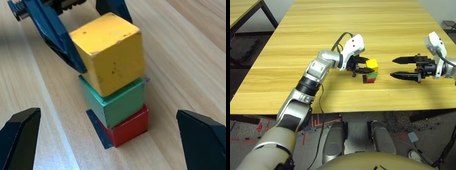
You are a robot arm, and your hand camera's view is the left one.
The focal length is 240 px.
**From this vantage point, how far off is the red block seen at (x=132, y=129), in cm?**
About 23.5cm

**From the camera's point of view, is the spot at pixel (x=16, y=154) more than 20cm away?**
No

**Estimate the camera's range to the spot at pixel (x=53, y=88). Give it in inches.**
About 11.9in

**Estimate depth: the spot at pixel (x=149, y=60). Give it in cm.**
About 31.8cm

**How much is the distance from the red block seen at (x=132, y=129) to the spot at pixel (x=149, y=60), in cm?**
About 11.5cm

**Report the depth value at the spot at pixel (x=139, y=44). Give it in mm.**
About 176mm

